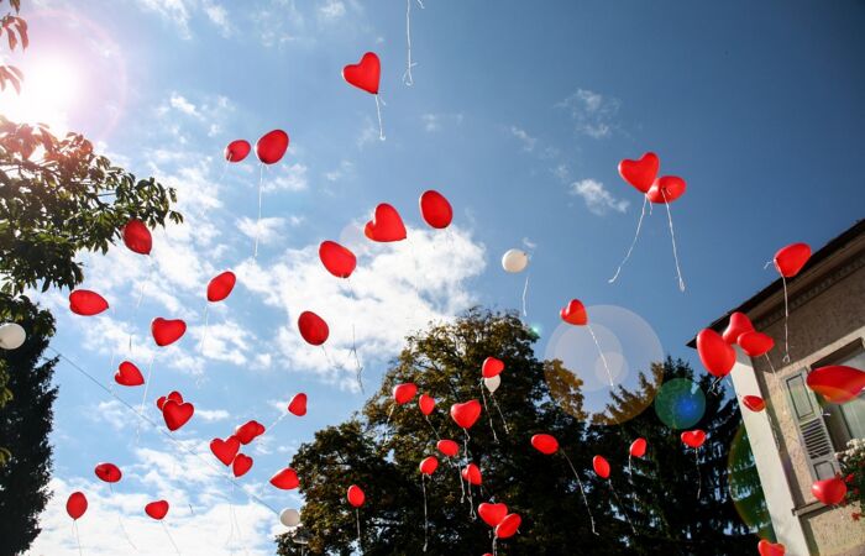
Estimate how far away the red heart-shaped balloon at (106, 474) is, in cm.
667.2
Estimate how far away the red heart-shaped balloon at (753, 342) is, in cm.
605.5
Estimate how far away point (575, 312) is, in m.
6.430
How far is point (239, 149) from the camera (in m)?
5.246
